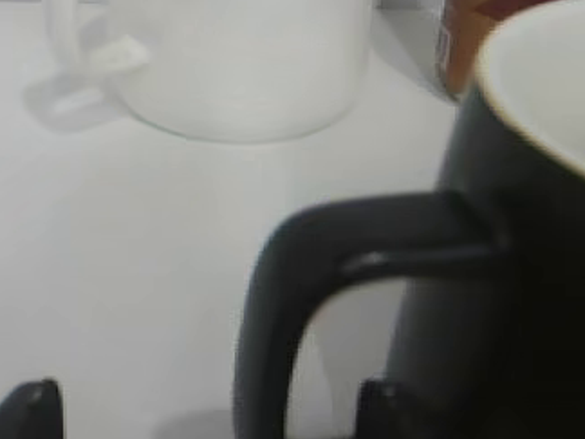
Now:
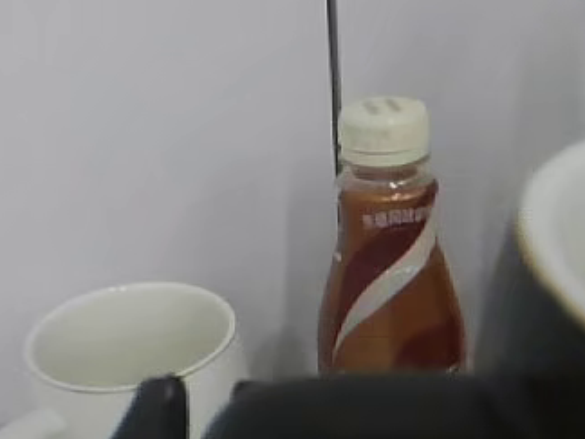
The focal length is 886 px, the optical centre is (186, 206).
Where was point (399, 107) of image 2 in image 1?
out of view
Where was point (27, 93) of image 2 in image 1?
out of view
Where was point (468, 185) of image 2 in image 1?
out of view
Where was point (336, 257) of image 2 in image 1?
out of view
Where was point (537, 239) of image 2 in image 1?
moved
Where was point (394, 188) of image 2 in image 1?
out of view
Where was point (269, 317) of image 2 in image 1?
out of view
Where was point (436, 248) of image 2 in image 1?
out of view
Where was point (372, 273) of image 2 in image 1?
out of view
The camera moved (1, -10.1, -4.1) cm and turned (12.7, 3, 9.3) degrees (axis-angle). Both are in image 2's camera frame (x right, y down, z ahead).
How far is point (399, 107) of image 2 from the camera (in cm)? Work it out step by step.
Same point in image 1: out of view, so can't triangulate
Depth by eye ≈ 31.9 cm
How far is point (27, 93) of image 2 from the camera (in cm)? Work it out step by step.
Same point in image 1: out of view, so can't triangulate
Depth by eye ≈ 38.7 cm
